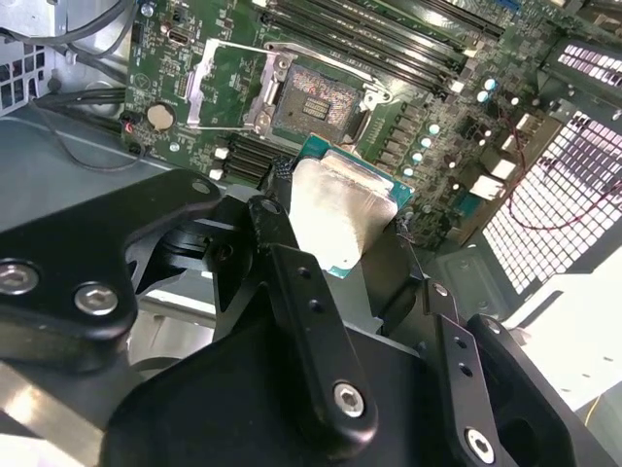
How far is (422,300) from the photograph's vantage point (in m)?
0.113

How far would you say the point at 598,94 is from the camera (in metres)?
0.231

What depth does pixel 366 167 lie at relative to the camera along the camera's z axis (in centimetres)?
14.4

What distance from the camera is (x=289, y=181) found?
13.1 cm

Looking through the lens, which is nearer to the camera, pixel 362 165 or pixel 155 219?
pixel 155 219

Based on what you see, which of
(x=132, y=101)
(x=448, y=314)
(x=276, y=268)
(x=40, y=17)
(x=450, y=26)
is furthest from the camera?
(x=132, y=101)

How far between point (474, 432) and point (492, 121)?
28.9cm

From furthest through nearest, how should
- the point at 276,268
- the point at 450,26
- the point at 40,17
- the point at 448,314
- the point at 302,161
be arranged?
1. the point at 450,26
2. the point at 40,17
3. the point at 302,161
4. the point at 448,314
5. the point at 276,268

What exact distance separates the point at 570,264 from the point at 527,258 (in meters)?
0.036

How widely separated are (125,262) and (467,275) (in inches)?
10.87

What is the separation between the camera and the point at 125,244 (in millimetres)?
74

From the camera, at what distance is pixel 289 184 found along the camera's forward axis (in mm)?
129

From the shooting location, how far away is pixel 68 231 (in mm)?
71

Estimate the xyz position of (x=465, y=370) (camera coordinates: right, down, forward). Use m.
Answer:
(0.035, 0.031, 0.085)

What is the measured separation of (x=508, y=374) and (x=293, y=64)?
0.248m

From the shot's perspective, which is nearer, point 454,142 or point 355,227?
point 355,227

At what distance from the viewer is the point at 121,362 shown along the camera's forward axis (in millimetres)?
62

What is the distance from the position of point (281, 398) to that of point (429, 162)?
0.969 ft

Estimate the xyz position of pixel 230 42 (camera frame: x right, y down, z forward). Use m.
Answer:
(-0.056, -0.136, 0.275)

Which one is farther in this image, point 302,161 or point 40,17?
point 40,17

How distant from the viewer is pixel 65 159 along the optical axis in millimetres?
289

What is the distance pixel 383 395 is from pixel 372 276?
67 millimetres

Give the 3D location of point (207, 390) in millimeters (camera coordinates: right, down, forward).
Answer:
(-16, 25, 61)
